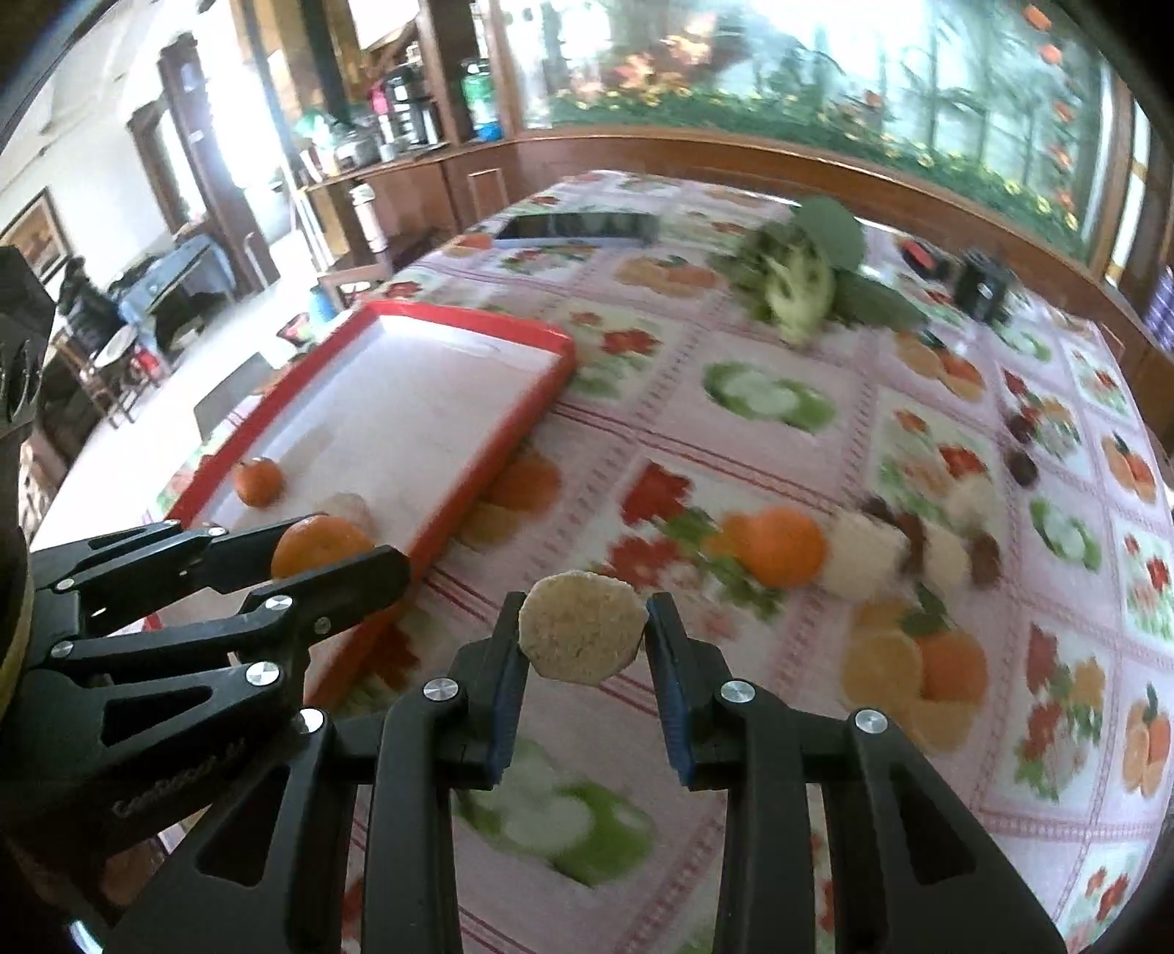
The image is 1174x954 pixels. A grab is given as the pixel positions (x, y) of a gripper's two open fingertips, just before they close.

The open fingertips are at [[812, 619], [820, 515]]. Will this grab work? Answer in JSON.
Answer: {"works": true}

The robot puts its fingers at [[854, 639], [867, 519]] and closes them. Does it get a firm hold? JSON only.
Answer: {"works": true}

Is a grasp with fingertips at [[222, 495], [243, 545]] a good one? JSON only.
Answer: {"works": false, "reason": "misses"}

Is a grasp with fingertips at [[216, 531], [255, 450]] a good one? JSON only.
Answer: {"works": false, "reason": "misses"}

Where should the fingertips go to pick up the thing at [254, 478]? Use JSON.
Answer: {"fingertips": [[243, 535], [284, 448]]}

